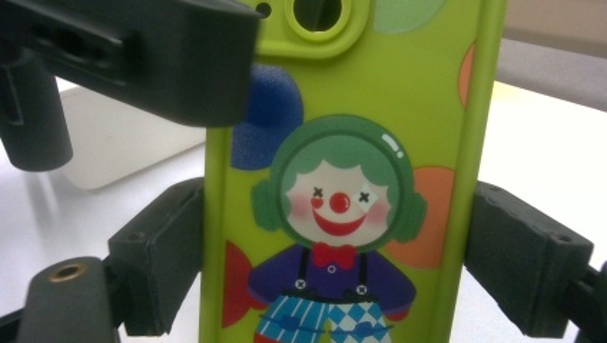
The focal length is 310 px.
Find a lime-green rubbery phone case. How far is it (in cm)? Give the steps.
Pixel: (342, 172)
Opposite edges: (207, 166), (476, 175)
Apparent size = sqrt((476 - 207)^2 + (175 - 166)^2) = 269 px
Real size: about 6.7 cm
Distance from the camera = focal length * real size / apparent size = 310 * 6.7 / 269 = 7.7 cm
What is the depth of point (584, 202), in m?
0.237
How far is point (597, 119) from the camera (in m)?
0.347
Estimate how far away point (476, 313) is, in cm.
18.1
